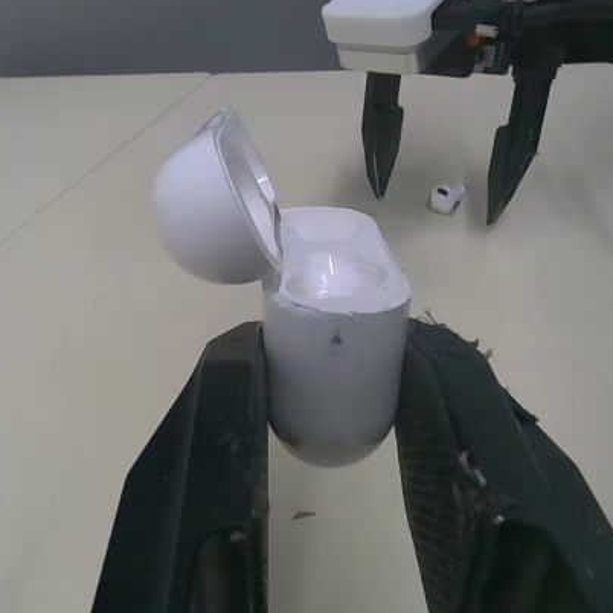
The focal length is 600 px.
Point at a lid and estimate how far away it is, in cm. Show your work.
Position in the image: (215, 209)
Endpoints: (187, 142), (246, 283)
Size in the image = sqrt((246 - 187)**2 + (283 - 142)**2) = 153 px
Real size ~ 2.1 cm
Distance = focal length * real size / size in the image = 600 * 2.1 / 153 = 8.2 cm
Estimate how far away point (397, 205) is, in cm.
34.1
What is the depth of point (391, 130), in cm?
32.2
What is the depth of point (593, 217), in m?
0.314
